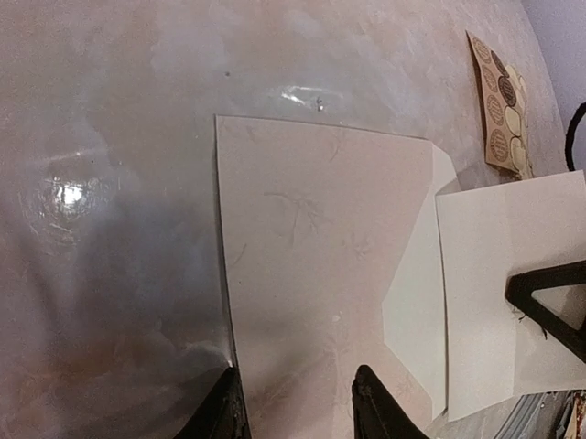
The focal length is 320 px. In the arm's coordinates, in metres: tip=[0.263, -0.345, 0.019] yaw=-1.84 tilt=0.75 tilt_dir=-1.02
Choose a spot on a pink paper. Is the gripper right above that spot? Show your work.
Pink paper: at (311, 247)
Going straight down, the gripper lands at: (278, 367)
Offset right in the image ≈ 0.014 m
Offset up in the image ≈ 0.042 m
Image right, in the arm's axes = (cos(yaw), sin(yaw)) = (cos(-1.84), sin(-1.84)) = (-0.266, -0.964)
Image up, in the arm's axes = (-sin(yaw), cos(yaw)) = (0.964, -0.266)
Move = offset right × image right + offset up × image up = 0.014 × (-0.266, -0.964) + 0.042 × (0.964, -0.266) = (0.037, -0.025) m
New position = tip + move = (0.263, -0.345) + (0.037, -0.025) = (0.300, -0.370) m
Length of the move = √(0.037² + (-0.025)²) = 0.045 m
Lined up (within 0.02 m)? 0.045 ≥ 0.02, so no
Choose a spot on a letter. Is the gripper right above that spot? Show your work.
Letter: at (494, 274)
Going straight down, the gripper lands at: (278, 367)
Offset right in the image ≈ 0.126 m
Offset up in the image ≈ 0.022 m
Image right, in the arm's axes = (cos(yaw), sin(yaw)) = (cos(-1.84), sin(-1.84)) = (-0.266, -0.964)
Image up, in the arm's axes = (-sin(yaw), cos(yaw)) = (0.964, -0.266)
Move = offset right × image right + offset up × image up = 0.126 × (-0.266, -0.964) + 0.022 × (0.964, -0.266) = (-0.012, -0.127) m
New position = tip + move = (0.263, -0.345) + (-0.012, -0.127) = (0.251, -0.472) m
Length of the move = √((-0.012)² + (-0.127)²) = 0.128 m
Lined up (within 0.02 m)? 0.128 ≥ 0.02, so no
